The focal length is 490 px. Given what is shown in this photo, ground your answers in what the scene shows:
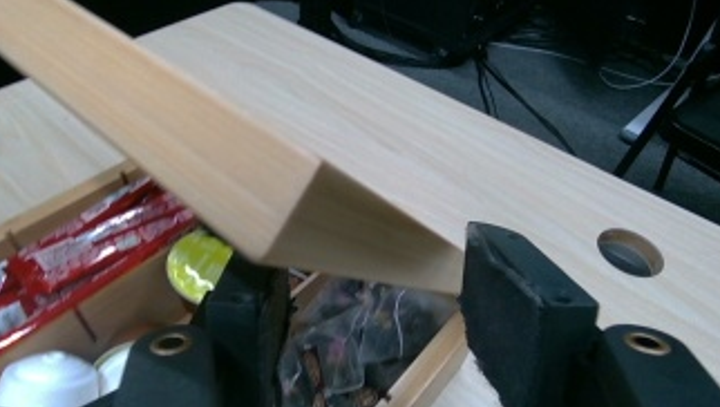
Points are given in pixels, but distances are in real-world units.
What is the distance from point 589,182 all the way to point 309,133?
0.259 m

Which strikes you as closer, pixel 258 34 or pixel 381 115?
pixel 381 115

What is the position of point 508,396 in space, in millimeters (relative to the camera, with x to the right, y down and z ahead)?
(24, 31, 77)

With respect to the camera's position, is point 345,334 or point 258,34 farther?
point 258,34

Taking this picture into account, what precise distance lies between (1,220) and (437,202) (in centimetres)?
34.1

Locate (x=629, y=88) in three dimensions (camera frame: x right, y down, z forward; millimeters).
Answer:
(982, -419, 1843)

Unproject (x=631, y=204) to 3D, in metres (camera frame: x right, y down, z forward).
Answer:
(0.236, 0.001, 0.434)

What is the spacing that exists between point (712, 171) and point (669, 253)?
2.342 feet

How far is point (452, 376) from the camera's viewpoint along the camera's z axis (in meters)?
0.290

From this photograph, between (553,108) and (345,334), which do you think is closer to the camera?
(345,334)

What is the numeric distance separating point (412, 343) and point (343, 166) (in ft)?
0.699

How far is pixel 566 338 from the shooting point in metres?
0.069

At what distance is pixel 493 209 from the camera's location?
1.354 ft

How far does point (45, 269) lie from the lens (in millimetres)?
232

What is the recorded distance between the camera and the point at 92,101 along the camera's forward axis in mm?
62

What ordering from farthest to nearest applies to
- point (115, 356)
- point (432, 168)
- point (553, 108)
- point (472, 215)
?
point (553, 108), point (432, 168), point (472, 215), point (115, 356)

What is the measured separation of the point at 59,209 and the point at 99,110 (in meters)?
0.250

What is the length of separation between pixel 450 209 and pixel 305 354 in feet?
0.703

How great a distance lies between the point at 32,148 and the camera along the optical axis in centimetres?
41.0

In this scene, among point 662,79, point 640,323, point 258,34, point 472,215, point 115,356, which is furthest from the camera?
point 662,79

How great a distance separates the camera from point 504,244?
85 millimetres

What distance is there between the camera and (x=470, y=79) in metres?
1.791

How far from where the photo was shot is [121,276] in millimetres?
241
